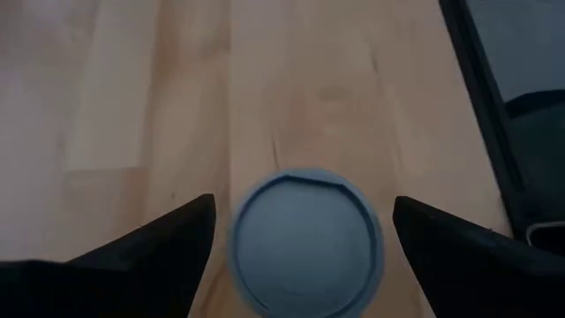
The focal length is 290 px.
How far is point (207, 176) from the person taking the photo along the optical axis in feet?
0.535

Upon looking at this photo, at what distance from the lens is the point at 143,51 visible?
189mm

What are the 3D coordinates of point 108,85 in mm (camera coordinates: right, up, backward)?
(-112, 49, -180)

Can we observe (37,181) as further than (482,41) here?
No

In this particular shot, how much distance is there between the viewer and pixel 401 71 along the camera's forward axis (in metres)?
0.191

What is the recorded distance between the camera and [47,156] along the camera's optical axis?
16.3 centimetres

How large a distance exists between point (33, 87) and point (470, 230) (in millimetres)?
240

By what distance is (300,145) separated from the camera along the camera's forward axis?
171 millimetres

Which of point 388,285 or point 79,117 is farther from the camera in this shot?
point 79,117

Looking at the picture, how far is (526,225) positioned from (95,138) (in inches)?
9.51

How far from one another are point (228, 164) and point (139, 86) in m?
0.079

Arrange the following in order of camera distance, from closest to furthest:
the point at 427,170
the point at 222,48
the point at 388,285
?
1. the point at 388,285
2. the point at 427,170
3. the point at 222,48

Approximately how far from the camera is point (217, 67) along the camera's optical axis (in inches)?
7.35

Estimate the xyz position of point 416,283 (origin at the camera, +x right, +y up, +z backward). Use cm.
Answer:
(6.9, -6.4, -14.9)

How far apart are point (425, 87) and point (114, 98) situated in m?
0.200

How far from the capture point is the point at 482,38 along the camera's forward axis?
0.655 ft

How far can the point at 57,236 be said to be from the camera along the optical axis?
0.491ft
